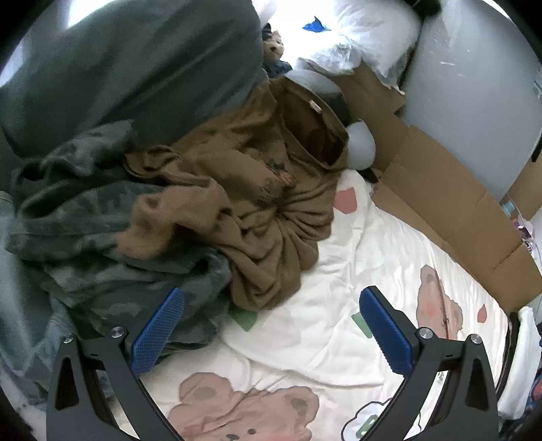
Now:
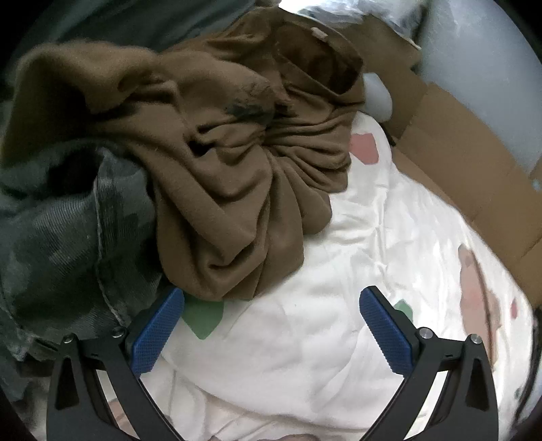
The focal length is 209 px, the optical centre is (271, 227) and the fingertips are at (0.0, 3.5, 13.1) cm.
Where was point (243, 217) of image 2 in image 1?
[269, 269]
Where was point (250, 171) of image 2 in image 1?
[271, 241]
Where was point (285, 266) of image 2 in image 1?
[290, 289]
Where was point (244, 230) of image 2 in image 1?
[270, 277]
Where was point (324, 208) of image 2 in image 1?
[313, 254]
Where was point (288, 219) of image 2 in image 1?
[291, 263]
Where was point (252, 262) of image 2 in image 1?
[274, 290]
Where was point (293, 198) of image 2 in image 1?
[294, 250]
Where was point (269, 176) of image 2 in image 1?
[281, 242]
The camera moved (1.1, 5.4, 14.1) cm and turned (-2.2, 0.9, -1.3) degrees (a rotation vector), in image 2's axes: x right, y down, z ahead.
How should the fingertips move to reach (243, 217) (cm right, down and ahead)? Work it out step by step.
Match in image 1: (269, 269)
Lens distortion: small
With the camera's turn undone = (269, 269) rotated by (2.2, -0.9, 1.3) degrees = (265, 261)
Disparity in y = 261 - 217 = 44 px
Pixels from centre = 261 - 227 = 34 px
Depth = (focal length × move down - pixels from centre × move ahead) / disparity = (209 × 5.4 - 34 × 14.1) / 44 = (1128.6 - 479.4) / 44 = 649.2 / 44 = 14.8 cm
Right of the camera = (x - centre x) × depth / focal length = (243 - 271) × 14.8 / 209 = -2.0 cm
Down from the camera = (y - centre y) × depth / focal length = (217 - 227) × 14.8 / 209 = -0.7 cm
From the fingertips = (right, down, depth) - fingertips = (-2.0, -0.7, 14.8) - (0.0, 3.5, 13.1) = (-2.0, -4.2, 1.7) cm
Is that point where the fingertips would close? no
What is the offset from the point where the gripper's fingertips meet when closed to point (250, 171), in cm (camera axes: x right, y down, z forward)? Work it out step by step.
Match in image 1: (271, 241)
Lens distortion: small
With the camera's turn undone = (271, 241) rotated by (2.2, -0.9, 1.3) degrees = (267, 233)
Disparity in y = 233 - 171 = 62 px
Pixels from centre = 233 - 227 = 6 px
Depth = (focal length × move down - pixels from centre × move ahead) / disparity = (209 × 5.4 - 6 × 14.1) / 62 = (1128.6 - 84.6) / 62 = 1044 / 62 = 16.8 cm
Right of the camera = (x - centre x) × depth / focal length = (250 - 271) × 16.8 / 209 = -1.7 cm
Down from the camera = (y - centre y) × depth / focal length = (171 - 227) × 16.8 / 209 = -4.5 cm
From the fingertips = (right, down, depth) - fingertips = (-1.7, -4.5, 16.8) - (0.0, 3.5, 13.1) = (-1.7, -8.0, 3.7) cm
Is that point where the fingertips would close? no
